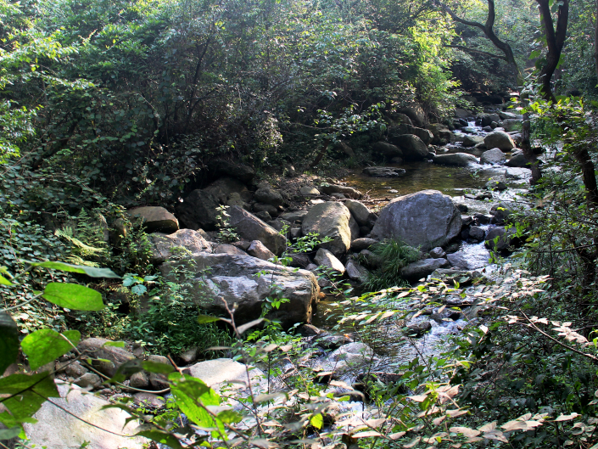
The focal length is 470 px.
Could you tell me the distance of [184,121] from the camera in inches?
331

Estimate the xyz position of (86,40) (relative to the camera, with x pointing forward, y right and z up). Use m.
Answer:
(7.68, -3.46, 3.00)

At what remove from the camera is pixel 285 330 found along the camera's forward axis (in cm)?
549

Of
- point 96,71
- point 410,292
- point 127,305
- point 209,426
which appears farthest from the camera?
point 96,71

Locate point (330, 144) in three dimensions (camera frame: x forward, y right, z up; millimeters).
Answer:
(11475, 776, 1959)

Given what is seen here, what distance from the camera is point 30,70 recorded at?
7273 mm

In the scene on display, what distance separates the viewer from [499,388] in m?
1.82

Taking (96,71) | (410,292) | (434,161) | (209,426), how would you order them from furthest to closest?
1. (434,161)
2. (96,71)
3. (410,292)
4. (209,426)

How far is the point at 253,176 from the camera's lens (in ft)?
31.3

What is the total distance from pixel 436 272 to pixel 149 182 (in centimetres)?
461

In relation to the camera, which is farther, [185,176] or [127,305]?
[185,176]

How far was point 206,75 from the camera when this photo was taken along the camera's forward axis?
8245 millimetres

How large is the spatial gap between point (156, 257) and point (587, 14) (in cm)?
630

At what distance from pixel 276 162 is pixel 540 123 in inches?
295

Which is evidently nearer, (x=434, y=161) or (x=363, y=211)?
(x=363, y=211)

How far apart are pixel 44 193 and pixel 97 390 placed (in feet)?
10.2

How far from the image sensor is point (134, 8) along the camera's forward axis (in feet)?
27.9

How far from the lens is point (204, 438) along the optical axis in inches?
30.6

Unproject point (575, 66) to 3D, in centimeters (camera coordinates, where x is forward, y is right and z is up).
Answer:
(1060, 637, 363)

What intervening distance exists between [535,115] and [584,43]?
5.01 m

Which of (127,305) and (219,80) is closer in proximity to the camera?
(127,305)

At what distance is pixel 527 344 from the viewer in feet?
6.34

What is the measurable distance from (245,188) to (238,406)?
648cm
